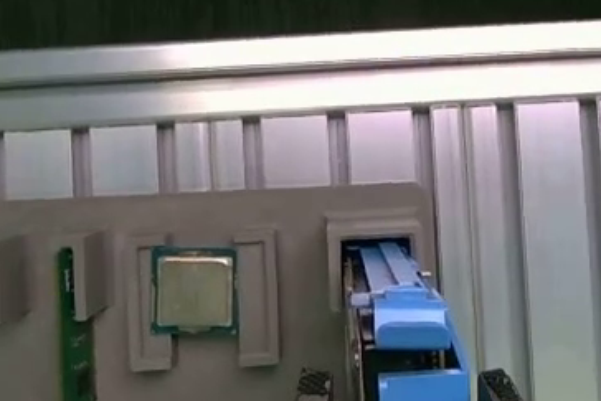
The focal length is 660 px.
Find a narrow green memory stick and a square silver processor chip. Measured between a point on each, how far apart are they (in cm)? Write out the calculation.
Narrow green memory stick: at (76, 334), depth ≈ 27.3 cm
Square silver processor chip: at (194, 283), depth ≈ 27.9 cm
Difference across the image ≈ 5.2 cm
Depth difference = 27.9 - 27.3 = 0.6 cm
Distance = sqrt(difference across the image^2 + depth difference^2) = sqrt(5.2^2 + 0.6^2) = 5.2 cm
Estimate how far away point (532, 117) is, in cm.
30.7
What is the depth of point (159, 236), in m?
0.283
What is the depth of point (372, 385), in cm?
15.1
